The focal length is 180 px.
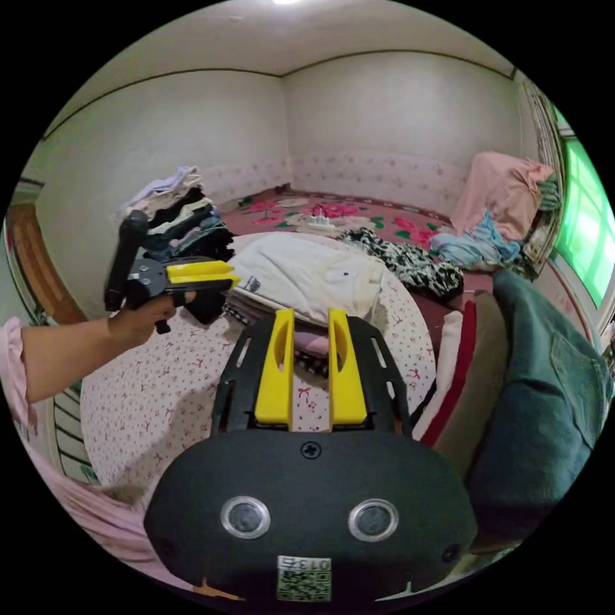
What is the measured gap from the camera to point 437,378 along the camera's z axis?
1.115 feet

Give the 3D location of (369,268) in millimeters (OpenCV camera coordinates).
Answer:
(137, -97, 378)

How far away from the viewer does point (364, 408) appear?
0.206ft

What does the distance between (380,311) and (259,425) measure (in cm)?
50.1

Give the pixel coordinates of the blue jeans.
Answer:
(544,384)

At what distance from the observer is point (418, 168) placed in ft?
5.187

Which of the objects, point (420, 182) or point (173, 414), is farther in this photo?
point (420, 182)

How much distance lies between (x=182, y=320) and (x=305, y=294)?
51.4cm

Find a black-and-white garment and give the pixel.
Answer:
(409, 260)

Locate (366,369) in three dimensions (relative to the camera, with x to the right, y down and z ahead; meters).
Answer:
(0.027, 0.026, 0.077)

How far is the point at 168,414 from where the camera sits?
0.335 m

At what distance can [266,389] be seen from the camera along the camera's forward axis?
69mm

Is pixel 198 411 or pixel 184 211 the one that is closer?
pixel 198 411

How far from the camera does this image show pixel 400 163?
1.678 meters

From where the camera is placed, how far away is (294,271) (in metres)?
0.387

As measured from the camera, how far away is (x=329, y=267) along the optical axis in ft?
1.278

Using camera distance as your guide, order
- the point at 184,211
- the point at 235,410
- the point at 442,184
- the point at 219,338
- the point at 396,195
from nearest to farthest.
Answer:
the point at 235,410 < the point at 219,338 < the point at 184,211 < the point at 442,184 < the point at 396,195

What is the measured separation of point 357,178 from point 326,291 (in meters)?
2.775

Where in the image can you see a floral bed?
[333, 211]

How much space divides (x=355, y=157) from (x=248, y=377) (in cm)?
304.8
